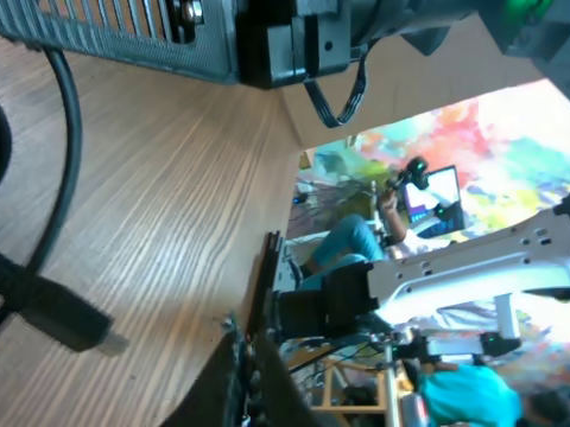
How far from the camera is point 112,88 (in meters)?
0.33

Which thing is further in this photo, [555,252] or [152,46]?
[555,252]

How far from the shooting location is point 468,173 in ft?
7.96

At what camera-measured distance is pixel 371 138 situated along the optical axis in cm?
248.3

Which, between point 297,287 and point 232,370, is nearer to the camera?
point 232,370

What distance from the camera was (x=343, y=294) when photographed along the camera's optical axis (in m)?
0.46

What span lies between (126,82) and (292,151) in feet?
1.75

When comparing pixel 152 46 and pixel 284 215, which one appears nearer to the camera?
pixel 152 46

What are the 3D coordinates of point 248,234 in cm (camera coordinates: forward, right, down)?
(55.2, -5.3, 3.0)

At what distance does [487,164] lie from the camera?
2.39m

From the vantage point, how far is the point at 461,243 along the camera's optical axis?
0.41m

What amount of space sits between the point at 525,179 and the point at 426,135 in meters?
0.62

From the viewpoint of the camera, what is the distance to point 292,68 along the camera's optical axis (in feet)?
0.42

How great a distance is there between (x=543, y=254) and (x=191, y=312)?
0.33 metres

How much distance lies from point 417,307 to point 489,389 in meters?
2.09

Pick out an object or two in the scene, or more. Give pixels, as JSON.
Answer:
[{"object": "plug", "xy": [68, 319]}]

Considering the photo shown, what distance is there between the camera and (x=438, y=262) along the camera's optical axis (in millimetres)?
414

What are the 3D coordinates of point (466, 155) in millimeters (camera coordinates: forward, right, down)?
(2393, 1074, -344)
